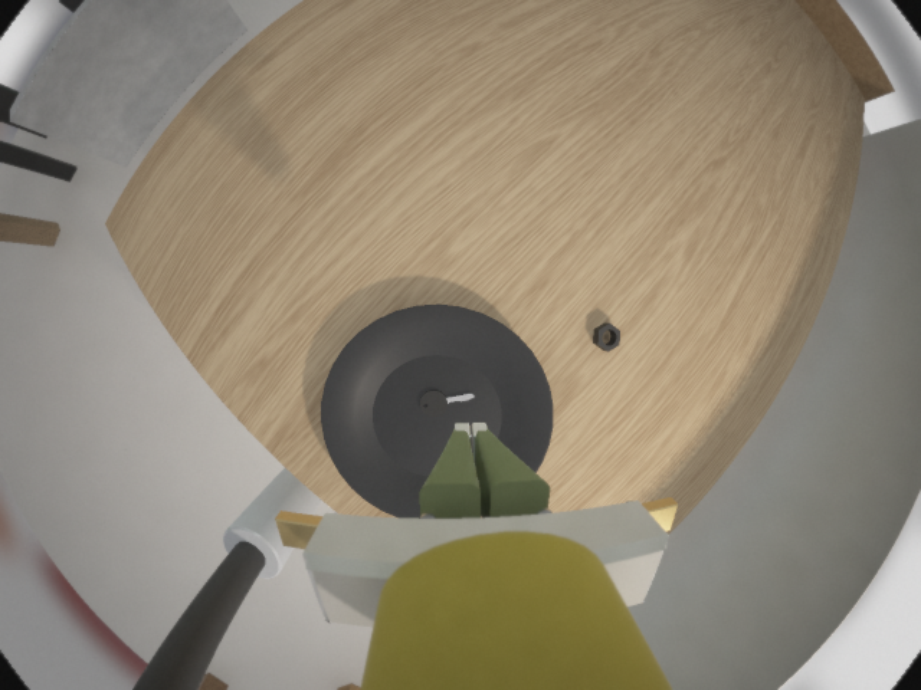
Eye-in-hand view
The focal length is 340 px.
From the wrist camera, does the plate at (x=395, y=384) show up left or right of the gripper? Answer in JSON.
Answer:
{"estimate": "left"}
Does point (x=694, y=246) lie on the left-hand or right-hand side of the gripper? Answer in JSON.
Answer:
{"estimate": "right"}
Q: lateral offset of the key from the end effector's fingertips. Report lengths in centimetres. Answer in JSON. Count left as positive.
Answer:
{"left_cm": 2.1}
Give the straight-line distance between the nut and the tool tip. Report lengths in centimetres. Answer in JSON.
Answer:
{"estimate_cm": 22.9}
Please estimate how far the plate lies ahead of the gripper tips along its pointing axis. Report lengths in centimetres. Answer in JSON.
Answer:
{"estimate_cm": 15.8}
